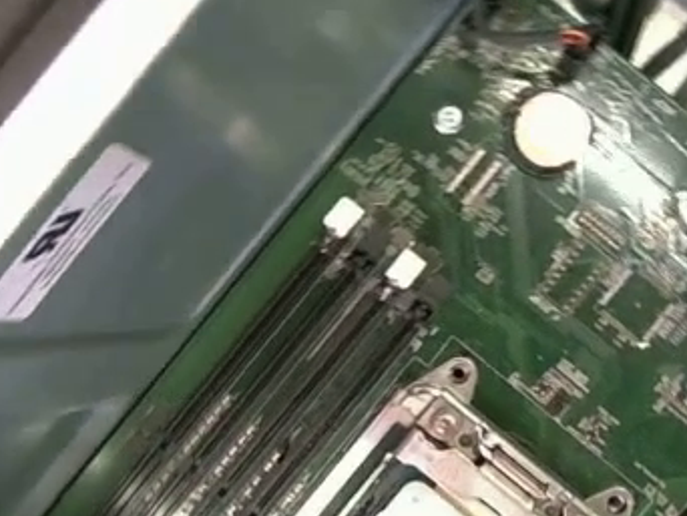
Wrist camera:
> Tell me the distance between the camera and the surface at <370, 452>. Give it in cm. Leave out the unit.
21.2
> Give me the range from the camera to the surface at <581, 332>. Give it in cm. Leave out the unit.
21.4
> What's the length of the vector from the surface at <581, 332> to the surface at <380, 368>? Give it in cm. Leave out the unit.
5.6
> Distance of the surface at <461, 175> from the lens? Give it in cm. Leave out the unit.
21.9
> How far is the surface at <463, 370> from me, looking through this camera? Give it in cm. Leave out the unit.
21.6
